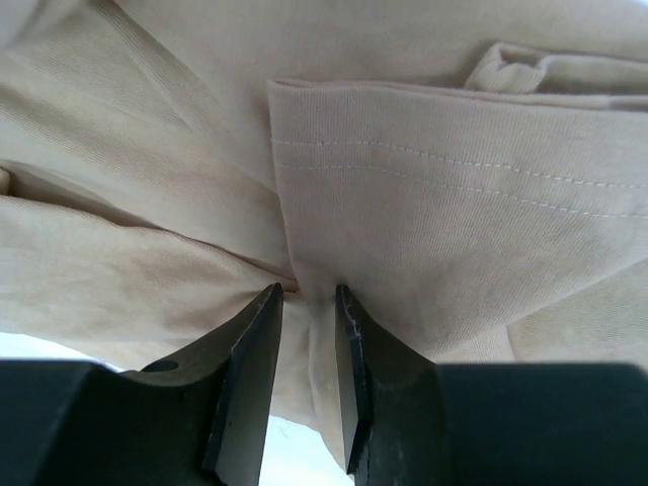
<question>Can you measure the spot at (67, 159) to the tan t-shirt at (446, 233), in cm? No need to be exact. Number only.</question>
<answer>13</answer>
<question>Can you measure the spot at (583, 258) to the spot at (481, 256), in cm? No need to be exact. Number only.</question>
<answer>3</answer>
<question>Can you measure the spot at (90, 300) to the spot at (112, 189), in cm? No need to be exact. Number only.</question>
<answer>5</answer>
<question>Can you measure the spot at (388, 274) to the spot at (70, 243), in cm? No need to be exact. Number only.</question>
<answer>12</answer>
<question>Given the spot at (90, 300) and the tan t-shirt at (446, 233), return the one closer to the camera.</question>
<answer>tan t-shirt at (446, 233)</answer>
<question>Does the spot at (70, 243) lie farther from the camera than the spot at (388, 274)?</question>
<answer>Yes.</answer>
<question>Which is closer to where the photo was taken from, the spot at (481, 256) or the spot at (112, 189)?</question>
<answer>spot at (481, 256)</answer>
<question>How far does the spot at (67, 159) lie from the point of view of this shot, in cm? No need to be exact. Number only.</question>
<answer>14</answer>
